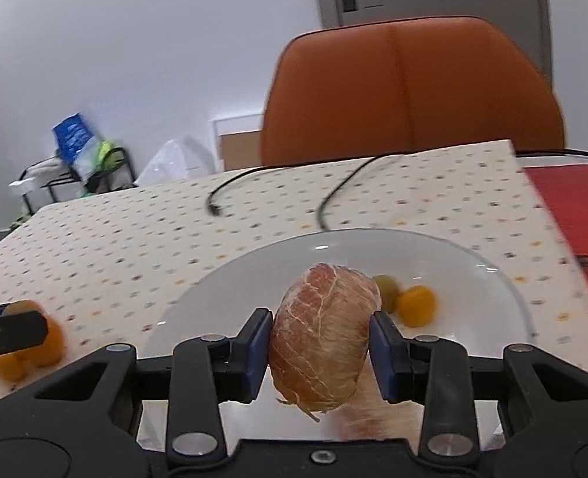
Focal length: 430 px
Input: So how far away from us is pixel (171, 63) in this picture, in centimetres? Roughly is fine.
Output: 172 centimetres
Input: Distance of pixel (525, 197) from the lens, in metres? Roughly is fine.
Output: 0.37 metres
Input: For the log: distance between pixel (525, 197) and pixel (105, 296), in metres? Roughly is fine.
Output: 0.40 metres
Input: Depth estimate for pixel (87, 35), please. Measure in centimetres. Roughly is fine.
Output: 172 centimetres
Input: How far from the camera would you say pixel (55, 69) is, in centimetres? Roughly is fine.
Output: 183 centimetres
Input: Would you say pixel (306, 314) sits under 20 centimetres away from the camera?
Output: yes
